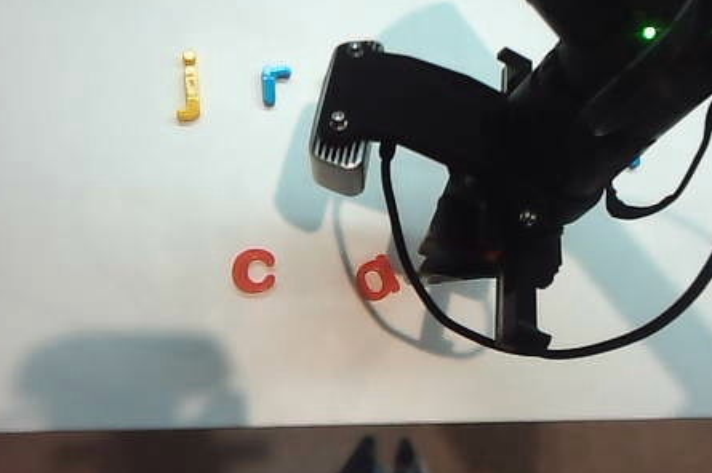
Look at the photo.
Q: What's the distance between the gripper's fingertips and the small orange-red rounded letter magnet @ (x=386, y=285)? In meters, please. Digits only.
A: 0.320
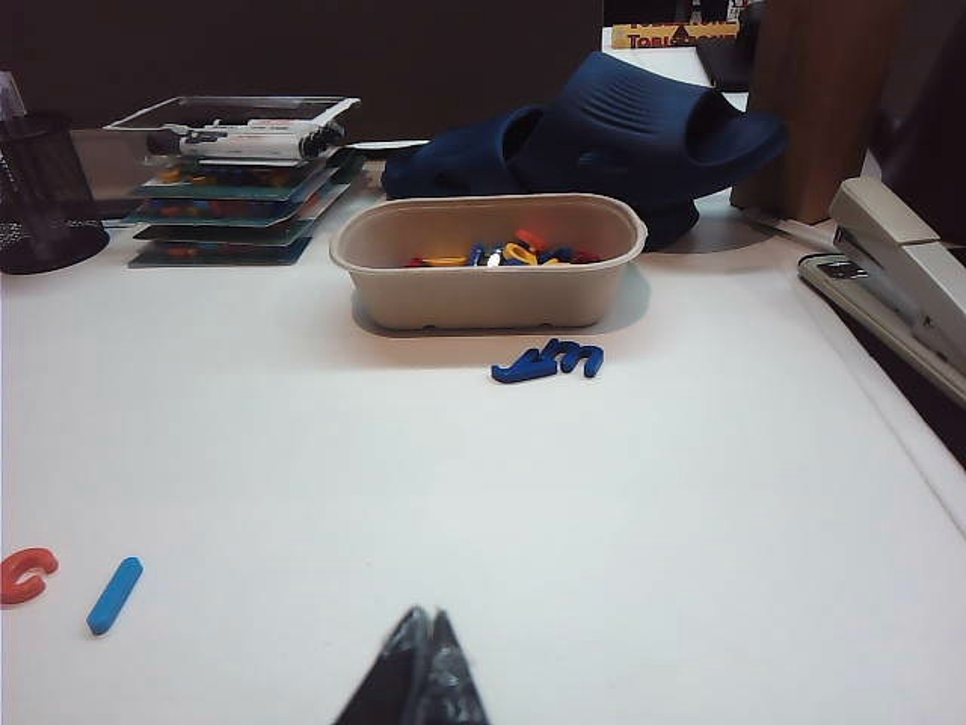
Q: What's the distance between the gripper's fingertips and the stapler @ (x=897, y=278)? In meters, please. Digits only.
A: 0.373
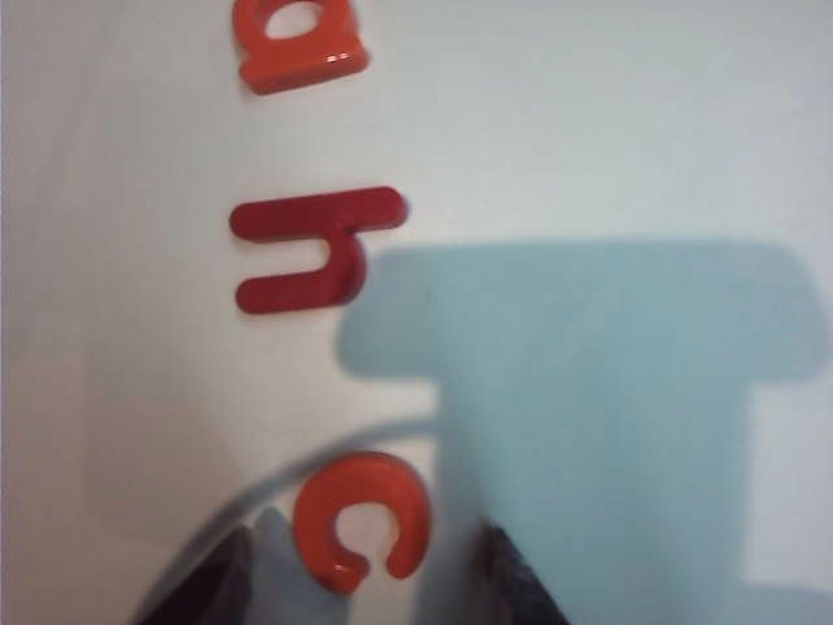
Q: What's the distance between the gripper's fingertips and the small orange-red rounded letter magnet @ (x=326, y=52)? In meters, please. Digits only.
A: 0.085
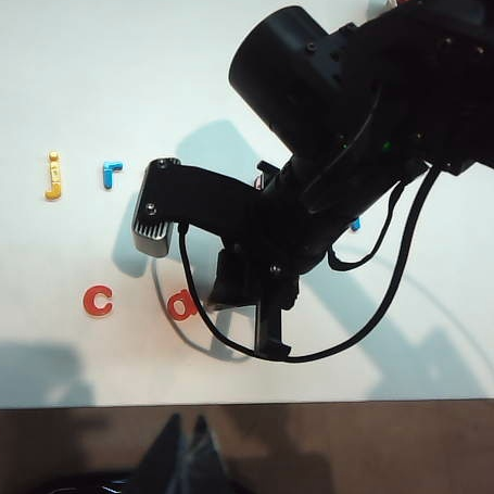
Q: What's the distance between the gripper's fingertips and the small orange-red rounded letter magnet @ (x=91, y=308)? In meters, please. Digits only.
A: 0.319
